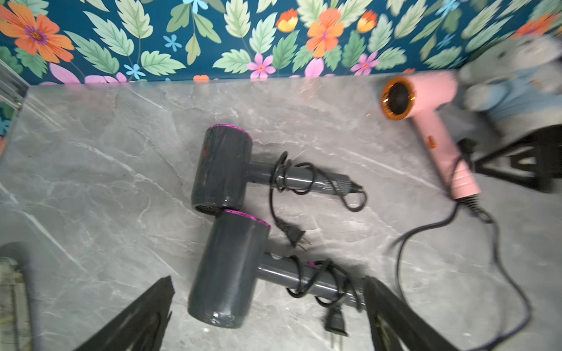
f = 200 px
Compute the depth of the pink plastic hair dryer seen at (414,94) in camera coordinates. -> 35.1 cm.
What is the separation between the fingertips and the dark hair dryer seen at (227,170)? -> 19.3 cm.
Depth reading at the handle seen at (442,146)? -> 35.2 cm.
Which way should I jog the tool to line it up with the handle seen at (442,146), left or right? -> Right.
the move, not forward, that aims the claw at the pink plastic hair dryer seen at (414,94)? -> Right: 25.6 cm, up: 5.3 cm.
